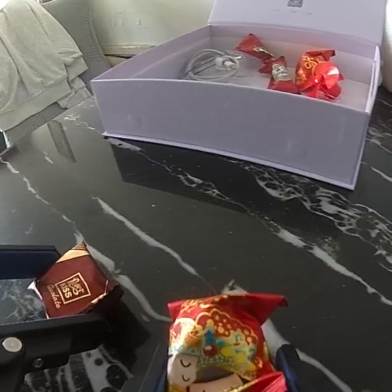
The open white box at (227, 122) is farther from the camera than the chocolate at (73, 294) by 7.9 cm.
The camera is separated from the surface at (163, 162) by 23.9 cm.
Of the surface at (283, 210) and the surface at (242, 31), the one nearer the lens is the surface at (283, 210).
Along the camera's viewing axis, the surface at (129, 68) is 28.8 cm out.
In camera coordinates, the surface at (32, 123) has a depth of 83.4 cm.
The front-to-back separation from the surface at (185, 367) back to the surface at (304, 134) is 9.8 cm.
